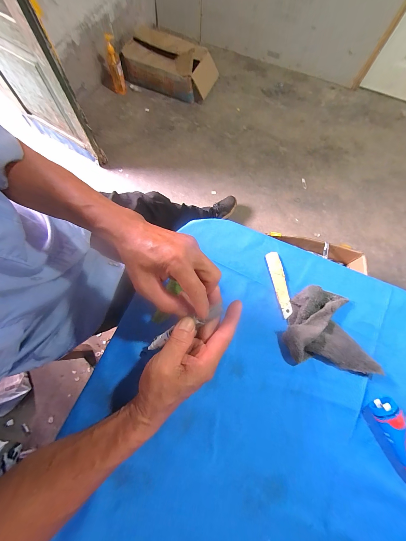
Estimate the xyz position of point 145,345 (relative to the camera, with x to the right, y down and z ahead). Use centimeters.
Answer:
(-8.7, 11.4, 32.6)

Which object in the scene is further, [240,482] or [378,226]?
[378,226]

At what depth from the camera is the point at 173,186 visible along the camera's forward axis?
117.2cm

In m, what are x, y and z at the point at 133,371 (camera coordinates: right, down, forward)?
(-0.103, 0.149, 0.317)

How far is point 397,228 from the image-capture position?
1150 millimetres

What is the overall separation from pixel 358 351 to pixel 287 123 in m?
1.452

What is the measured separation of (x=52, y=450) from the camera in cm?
24.9

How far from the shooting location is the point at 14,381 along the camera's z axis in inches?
31.62

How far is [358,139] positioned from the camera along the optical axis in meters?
1.342

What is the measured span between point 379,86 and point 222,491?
2186 millimetres

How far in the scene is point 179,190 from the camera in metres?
1.163

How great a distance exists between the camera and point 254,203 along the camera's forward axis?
119.2 cm

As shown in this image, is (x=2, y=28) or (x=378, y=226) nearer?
(x=2, y=28)

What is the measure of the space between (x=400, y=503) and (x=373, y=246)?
1.028 meters

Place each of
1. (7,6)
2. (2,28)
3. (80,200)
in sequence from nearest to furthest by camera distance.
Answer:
(80,200)
(7,6)
(2,28)

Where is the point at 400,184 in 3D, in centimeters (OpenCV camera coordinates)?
(112.1, -48.9, 121.8)

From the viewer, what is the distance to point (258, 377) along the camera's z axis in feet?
1.040

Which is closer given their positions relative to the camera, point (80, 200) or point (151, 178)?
point (80, 200)

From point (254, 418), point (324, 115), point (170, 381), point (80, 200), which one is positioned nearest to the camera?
point (170, 381)

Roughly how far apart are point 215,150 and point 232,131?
187 mm

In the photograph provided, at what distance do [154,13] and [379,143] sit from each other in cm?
192.2

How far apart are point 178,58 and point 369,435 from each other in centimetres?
189.2

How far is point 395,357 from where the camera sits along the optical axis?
0.343m
